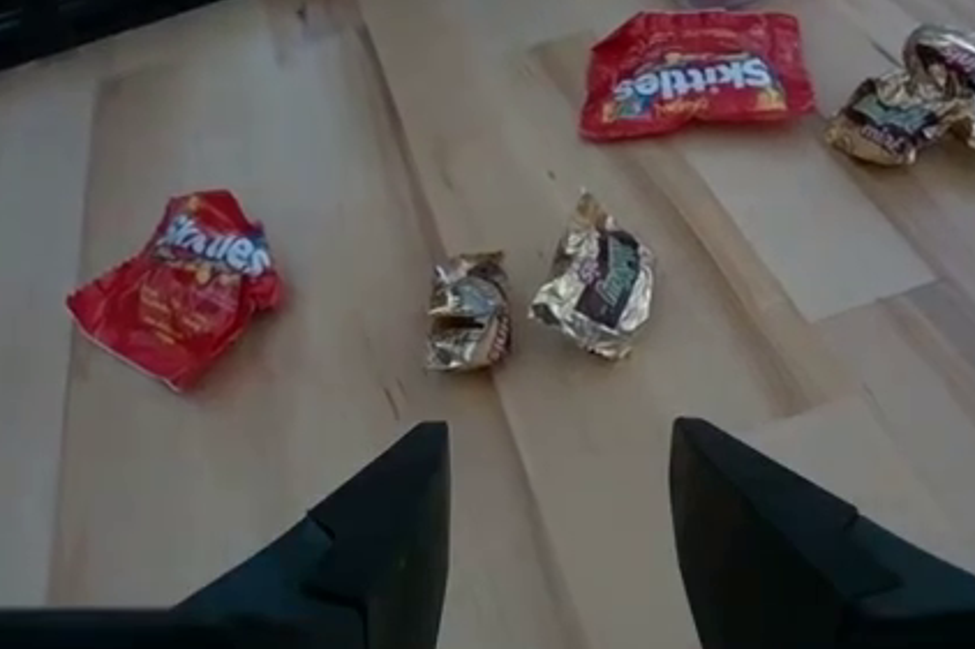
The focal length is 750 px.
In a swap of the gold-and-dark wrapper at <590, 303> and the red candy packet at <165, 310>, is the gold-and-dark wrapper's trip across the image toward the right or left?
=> left
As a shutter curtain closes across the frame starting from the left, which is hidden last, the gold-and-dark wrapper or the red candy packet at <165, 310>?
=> the gold-and-dark wrapper
